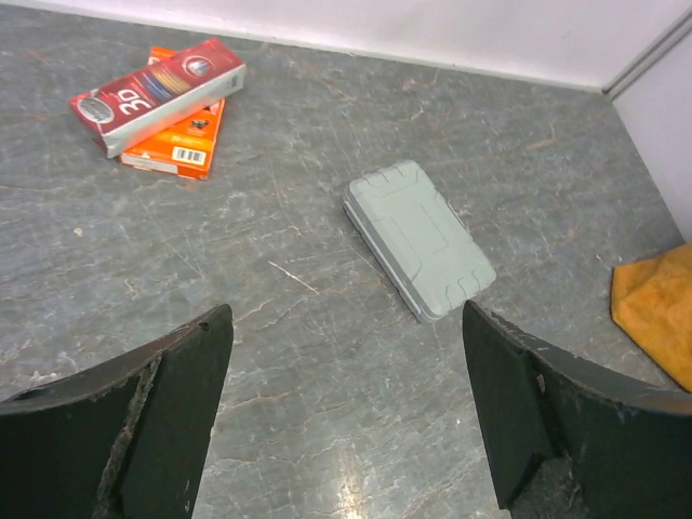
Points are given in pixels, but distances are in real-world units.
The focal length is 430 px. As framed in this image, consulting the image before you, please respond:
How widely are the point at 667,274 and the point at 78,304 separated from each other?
2.466 feet

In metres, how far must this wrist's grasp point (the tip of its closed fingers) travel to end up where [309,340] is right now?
0.33

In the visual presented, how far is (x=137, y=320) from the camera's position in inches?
16.72

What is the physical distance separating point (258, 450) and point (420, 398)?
18.5 cm

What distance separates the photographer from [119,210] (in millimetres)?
466

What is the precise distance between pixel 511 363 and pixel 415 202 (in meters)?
0.44

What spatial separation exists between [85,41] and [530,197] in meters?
0.67

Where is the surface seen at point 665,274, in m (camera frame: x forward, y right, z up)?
(0.609, 0.455, -0.019)

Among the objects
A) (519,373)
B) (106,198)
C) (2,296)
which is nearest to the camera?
(519,373)

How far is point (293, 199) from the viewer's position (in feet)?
1.77

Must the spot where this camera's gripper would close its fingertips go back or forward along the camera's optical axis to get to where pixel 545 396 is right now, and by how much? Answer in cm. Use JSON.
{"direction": "back", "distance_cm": 6.2}

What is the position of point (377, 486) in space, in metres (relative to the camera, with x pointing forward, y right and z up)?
(0.430, 0.026, -0.230)

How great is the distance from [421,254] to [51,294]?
39.0 cm

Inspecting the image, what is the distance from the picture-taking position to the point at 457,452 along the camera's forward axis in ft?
1.54

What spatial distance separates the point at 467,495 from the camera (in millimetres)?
453

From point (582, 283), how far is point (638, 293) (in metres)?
0.07

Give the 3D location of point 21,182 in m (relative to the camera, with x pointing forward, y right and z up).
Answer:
(0.445, -0.352, 0.084)

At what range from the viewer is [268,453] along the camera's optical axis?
0.41m

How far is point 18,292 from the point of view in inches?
15.83

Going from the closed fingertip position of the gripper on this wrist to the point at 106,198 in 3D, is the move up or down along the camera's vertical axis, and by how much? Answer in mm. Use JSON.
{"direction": "up", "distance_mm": 89}

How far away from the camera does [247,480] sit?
0.40 metres

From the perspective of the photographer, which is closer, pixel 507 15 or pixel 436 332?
pixel 436 332

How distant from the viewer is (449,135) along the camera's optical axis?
68.3 centimetres

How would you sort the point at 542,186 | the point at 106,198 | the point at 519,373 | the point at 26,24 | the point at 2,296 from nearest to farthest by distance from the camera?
the point at 519,373 < the point at 2,296 < the point at 106,198 < the point at 26,24 < the point at 542,186

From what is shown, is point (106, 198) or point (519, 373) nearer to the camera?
point (519, 373)

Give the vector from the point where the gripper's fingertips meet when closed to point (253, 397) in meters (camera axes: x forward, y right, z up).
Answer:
(0.279, -0.098, -0.119)

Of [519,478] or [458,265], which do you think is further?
[458,265]
